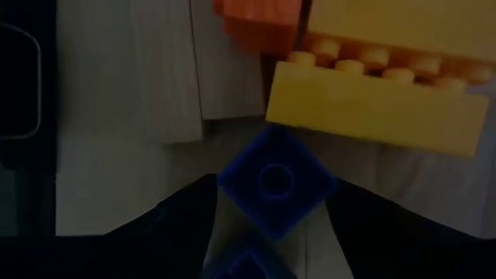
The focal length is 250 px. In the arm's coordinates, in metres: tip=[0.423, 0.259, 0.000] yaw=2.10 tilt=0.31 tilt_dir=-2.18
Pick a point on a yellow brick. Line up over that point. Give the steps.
Yellow brick: at (326, 100)
Spot straight below the gripper: (274, 183)
Offset right in the picture ≈ 0.016 m
Offset up in the picture ≈ 0.033 m
Picture right, in the arm's axes = (cos(yaw), sin(yaw)) = (cos(2.10), sin(2.10)) = (-0.505, 0.863)
Picture up, in the arm's axes = (-sin(yaw), cos(yaw)) = (-0.863, -0.505)
Move = offset right · picture right + offset up · picture up = 0.016 · (-0.505, 0.863) + 0.033 · (-0.863, -0.505) = (-0.037, -0.003) m
Goal = tip + move = (0.423, 0.259) + (-0.037, -0.003) = (0.386, 0.256) m
Length of the move = √((-0.037)² + (-0.003)²) = 0.037 m
Already lined up (within 0.02 m)? 0.037 ≥ 0.02, so no
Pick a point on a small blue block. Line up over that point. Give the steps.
Small blue block: at (276, 181)
Spot straight below the gripper: (274, 183)
Offset right in the picture ≈ 0.001 m
Offset up in the picture ≈ 0.005 m
Picture right, in the arm's axes = (cos(yaw), sin(yaw)) = (cos(2.10), sin(2.10)) = (-0.505, 0.863)
Picture up, in the arm's axes = (-sin(yaw), cos(yaw)) = (-0.863, -0.505)
Move = offset right · picture right + offset up · picture up = 0.001 · (-0.505, 0.863) + 0.005 · (-0.863, -0.505) = (-0.005, -0.002) m
Goal = tip + move = (0.423, 0.259) + (-0.005, -0.002) = (0.418, 0.257) m
Length of the move = √((-0.005)² + (-0.002)²) = 0.005 m
Already lined up (within 0.02 m)? 0.005 < 0.02, so yes
